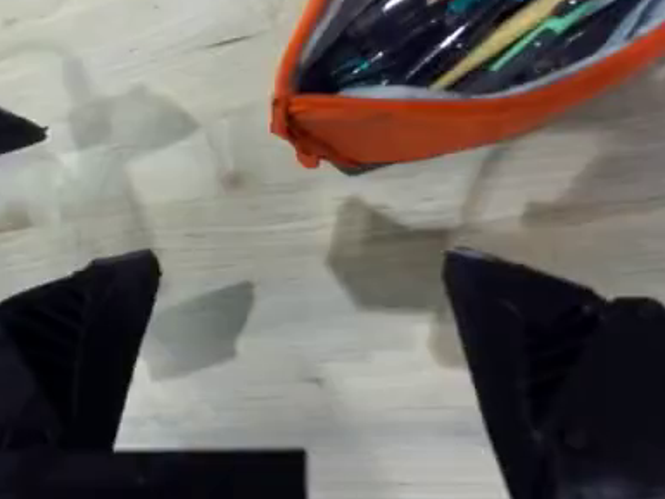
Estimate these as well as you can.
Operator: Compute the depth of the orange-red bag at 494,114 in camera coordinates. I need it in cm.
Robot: 25.1
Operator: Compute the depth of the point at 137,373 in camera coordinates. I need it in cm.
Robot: 42.3
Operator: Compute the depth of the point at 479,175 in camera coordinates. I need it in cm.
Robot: 34.1
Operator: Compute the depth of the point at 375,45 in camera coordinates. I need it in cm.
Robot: 31.5
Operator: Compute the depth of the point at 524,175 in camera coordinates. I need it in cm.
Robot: 33.5
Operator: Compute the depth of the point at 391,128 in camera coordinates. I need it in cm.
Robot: 27.7
